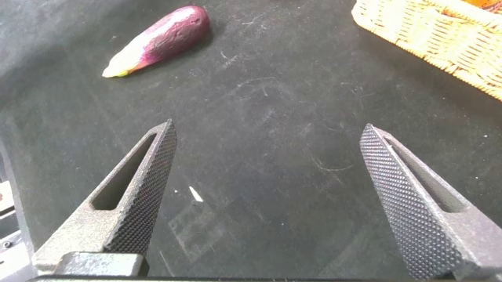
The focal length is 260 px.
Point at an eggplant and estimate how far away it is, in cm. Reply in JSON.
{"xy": [180, 30], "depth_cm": 32.1}
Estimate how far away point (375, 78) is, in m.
0.263
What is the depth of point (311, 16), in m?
0.314
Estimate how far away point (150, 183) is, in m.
0.104
